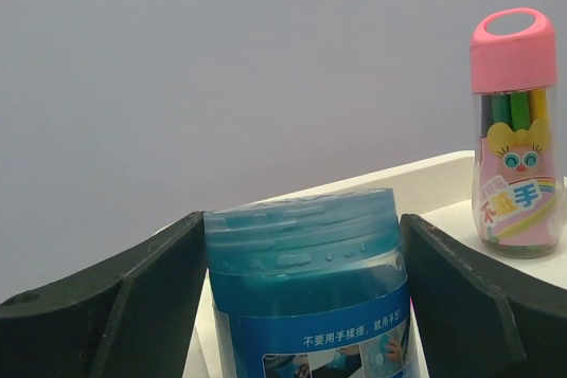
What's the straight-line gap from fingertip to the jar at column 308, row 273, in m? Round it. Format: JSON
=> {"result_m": 0.05}
